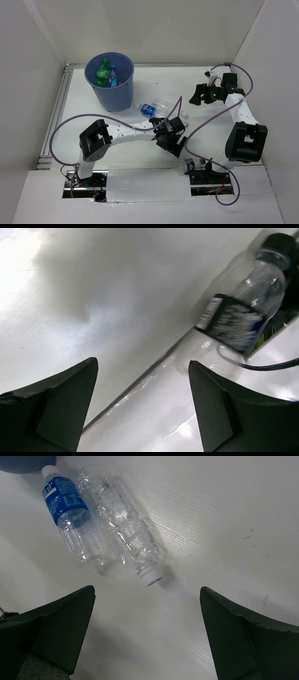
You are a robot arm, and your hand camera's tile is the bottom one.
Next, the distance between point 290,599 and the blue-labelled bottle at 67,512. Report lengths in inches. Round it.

roughly 14 in

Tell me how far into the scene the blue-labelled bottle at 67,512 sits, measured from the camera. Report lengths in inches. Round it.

roughly 12 in

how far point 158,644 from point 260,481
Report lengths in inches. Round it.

roughly 11 in

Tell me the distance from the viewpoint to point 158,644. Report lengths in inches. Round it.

roughly 12 in

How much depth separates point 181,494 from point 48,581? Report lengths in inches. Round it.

roughly 5 in

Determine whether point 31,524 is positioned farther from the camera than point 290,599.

yes

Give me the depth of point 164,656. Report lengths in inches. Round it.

roughly 12 in

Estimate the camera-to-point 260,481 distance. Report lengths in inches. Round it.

roughly 9 in

